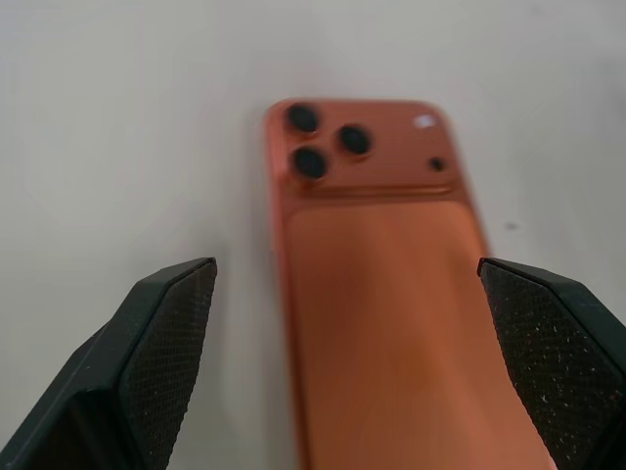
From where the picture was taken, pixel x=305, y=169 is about 13 centimeters away.
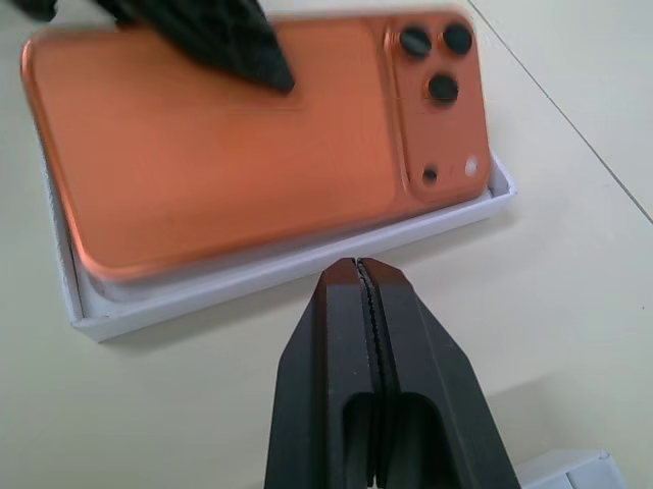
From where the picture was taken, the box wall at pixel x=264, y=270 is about 15 centimeters away.
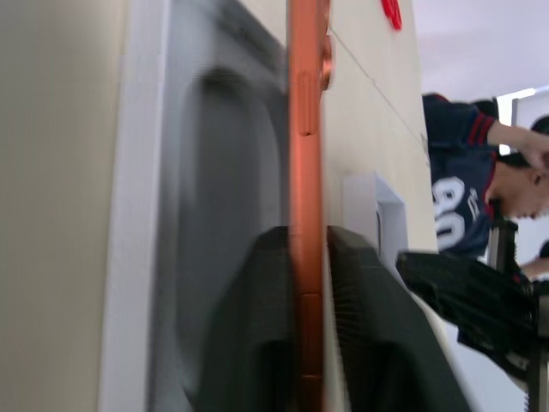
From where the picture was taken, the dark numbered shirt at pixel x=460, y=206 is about 90 centimeters away.
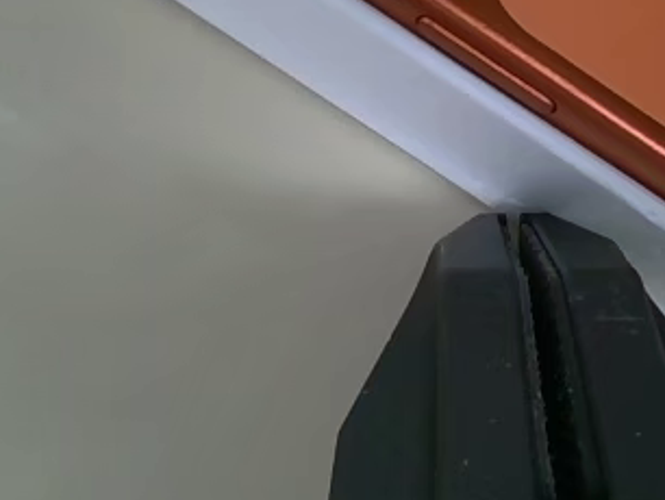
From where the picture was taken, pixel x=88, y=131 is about 9 centimeters away.
